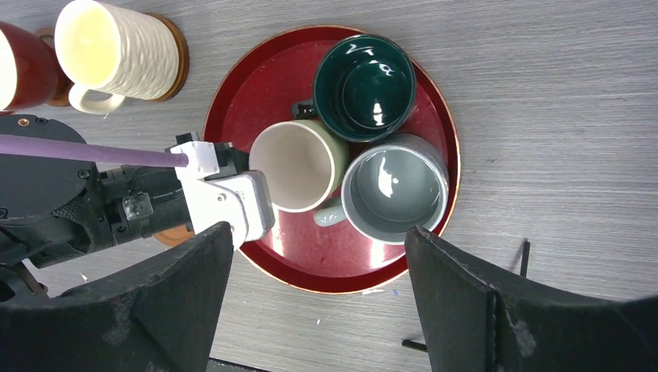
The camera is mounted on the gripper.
camera range to the dark teal cup seen at <364, 83> - 35.5 cm
camera range to the red tray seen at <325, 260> - 42.3 cm
camera range to the plain grey cup seen at <393, 191> - 37.1 cm
